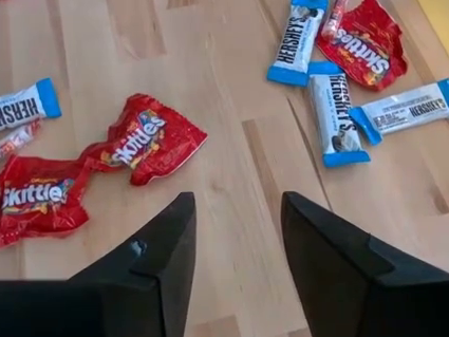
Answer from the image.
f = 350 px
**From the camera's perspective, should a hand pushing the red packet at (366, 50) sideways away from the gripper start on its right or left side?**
left

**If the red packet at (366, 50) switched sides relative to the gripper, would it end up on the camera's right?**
no

